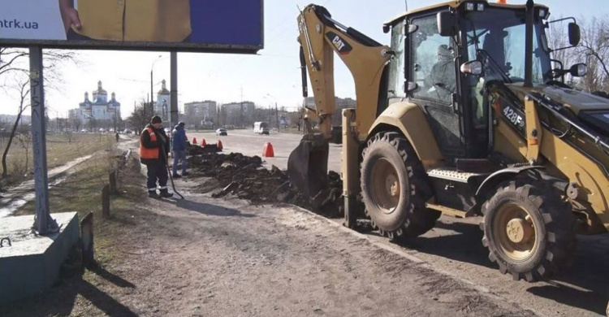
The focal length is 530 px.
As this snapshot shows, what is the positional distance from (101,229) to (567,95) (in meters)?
6.90

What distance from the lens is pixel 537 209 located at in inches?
188

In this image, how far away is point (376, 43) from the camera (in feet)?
27.6

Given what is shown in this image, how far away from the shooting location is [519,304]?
15.4ft

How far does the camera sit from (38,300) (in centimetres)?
518

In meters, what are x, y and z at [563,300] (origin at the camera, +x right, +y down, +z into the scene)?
(2.41, 1.32, 4.90)

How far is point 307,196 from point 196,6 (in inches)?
172

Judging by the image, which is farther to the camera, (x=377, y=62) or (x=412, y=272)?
(x=377, y=62)

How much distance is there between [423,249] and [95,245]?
451 centimetres

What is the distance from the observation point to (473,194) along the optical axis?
5.91m

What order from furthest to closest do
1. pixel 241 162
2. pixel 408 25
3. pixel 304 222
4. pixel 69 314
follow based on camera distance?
1. pixel 241 162
2. pixel 304 222
3. pixel 408 25
4. pixel 69 314

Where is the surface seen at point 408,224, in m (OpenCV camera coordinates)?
(1.31, 0.84, 6.68)

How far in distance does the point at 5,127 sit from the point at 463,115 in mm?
46585

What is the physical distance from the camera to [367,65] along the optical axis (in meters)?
8.32

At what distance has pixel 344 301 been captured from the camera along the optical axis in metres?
5.04

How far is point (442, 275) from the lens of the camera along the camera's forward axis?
18.2ft

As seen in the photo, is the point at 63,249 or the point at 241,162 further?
the point at 241,162

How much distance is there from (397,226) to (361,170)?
3.68 feet

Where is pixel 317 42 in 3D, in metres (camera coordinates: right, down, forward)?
(0.22, -2.05, 9.34)

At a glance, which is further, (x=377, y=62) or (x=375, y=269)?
(x=377, y=62)

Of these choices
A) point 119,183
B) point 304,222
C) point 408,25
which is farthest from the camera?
point 119,183

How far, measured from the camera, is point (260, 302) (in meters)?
5.10

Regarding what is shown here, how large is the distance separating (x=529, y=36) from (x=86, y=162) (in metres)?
26.8
